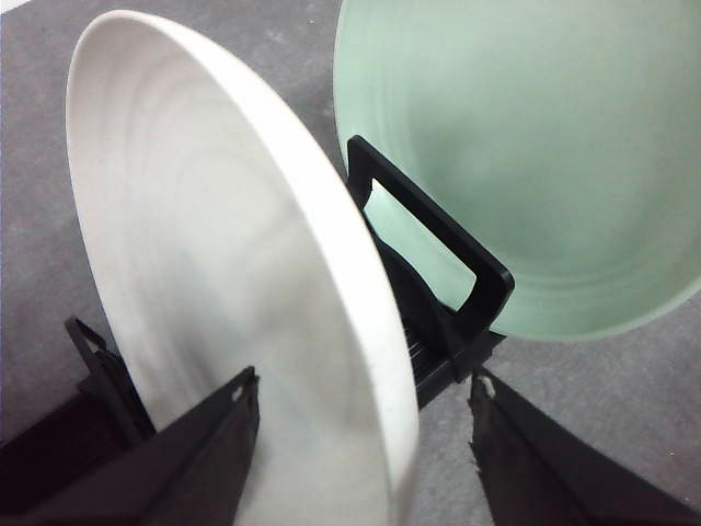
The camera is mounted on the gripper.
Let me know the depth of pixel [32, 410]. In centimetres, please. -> Roughly 26.7 centimetres.
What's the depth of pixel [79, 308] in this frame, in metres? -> I'd say 0.293 metres.
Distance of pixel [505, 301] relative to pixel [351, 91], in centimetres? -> roughly 14.8 centimetres
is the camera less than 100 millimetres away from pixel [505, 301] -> no
